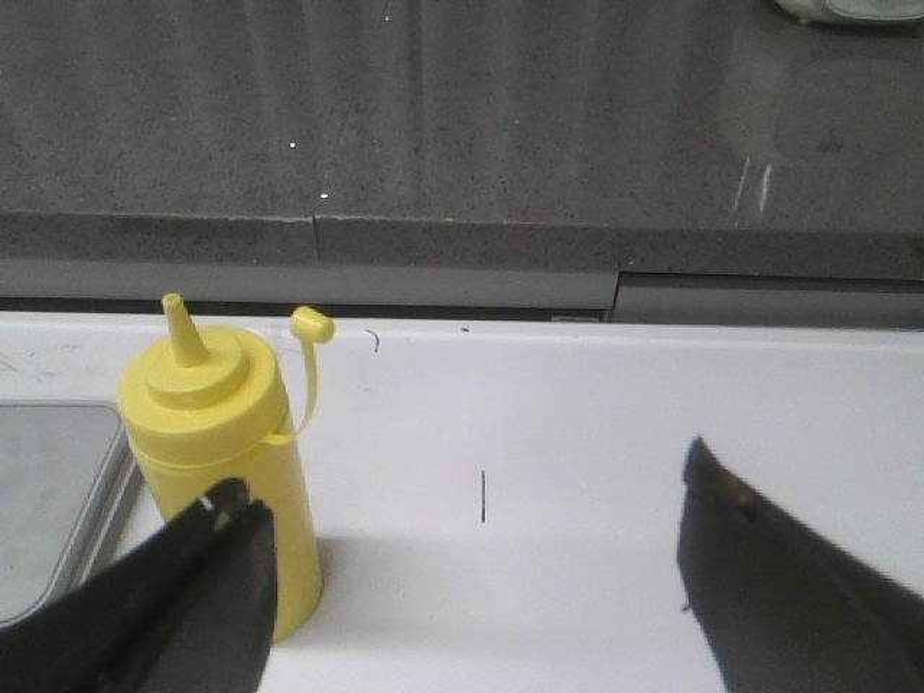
lateral correction for the bottle located at (204, 400): left
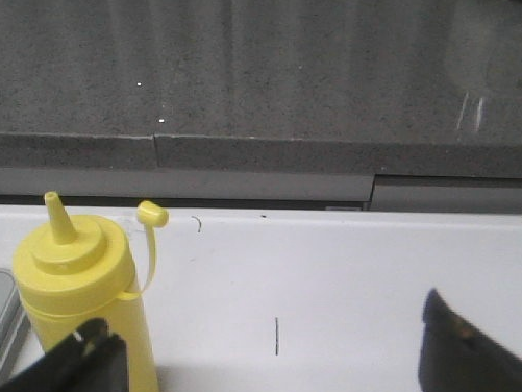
lateral correction for the bottle located at (73, 265): left
